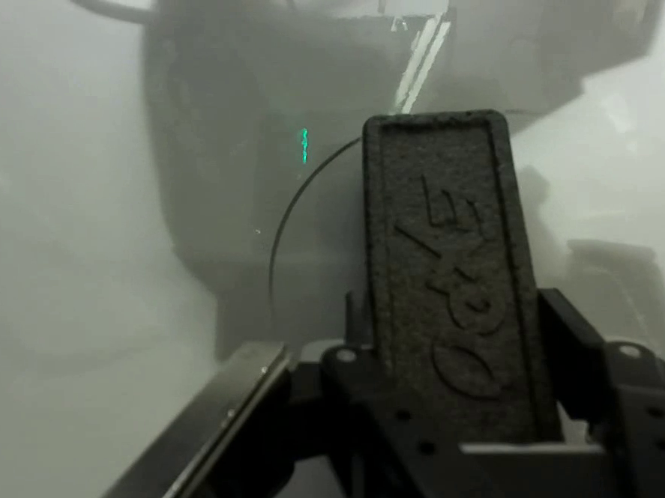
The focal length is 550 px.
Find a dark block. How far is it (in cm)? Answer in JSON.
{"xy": [443, 224], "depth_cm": 15.5}
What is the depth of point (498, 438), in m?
0.13
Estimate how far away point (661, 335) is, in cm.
16.9
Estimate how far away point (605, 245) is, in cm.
17.9
